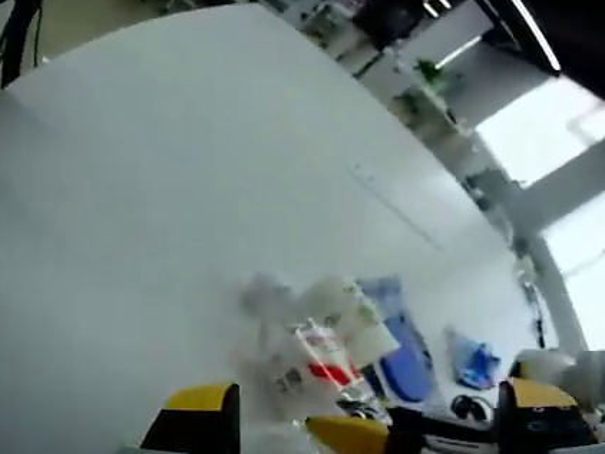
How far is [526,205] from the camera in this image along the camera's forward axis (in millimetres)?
2309

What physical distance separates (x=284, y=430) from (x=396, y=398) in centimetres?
14.3

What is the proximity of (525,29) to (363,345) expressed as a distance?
5.591 m

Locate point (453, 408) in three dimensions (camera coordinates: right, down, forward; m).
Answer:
(0.205, 0.257, 0.333)

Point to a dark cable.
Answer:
(466, 408)

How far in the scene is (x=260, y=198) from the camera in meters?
0.332

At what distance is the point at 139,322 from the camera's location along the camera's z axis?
0.183 meters

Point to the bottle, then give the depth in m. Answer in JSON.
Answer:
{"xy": [311, 363], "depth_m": 0.201}

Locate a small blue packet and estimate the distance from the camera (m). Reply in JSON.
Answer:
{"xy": [473, 363], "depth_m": 0.406}

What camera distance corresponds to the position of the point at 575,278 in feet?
5.784

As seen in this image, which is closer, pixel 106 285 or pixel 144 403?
pixel 144 403

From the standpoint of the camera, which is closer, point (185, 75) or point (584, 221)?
point (185, 75)

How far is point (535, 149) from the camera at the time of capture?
2.761m

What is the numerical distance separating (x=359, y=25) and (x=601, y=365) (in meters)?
2.767

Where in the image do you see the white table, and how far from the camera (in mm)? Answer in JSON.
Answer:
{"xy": [129, 191], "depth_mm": 232}

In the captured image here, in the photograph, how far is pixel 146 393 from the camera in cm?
15.8

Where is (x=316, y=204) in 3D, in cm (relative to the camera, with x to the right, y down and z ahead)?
(1.7, -3.0, 39.4)

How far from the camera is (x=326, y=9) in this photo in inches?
102.14

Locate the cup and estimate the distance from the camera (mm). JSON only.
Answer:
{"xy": [353, 312], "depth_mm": 243}

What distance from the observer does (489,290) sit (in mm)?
705

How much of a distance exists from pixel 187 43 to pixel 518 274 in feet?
5.010

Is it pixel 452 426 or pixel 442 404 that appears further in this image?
pixel 442 404
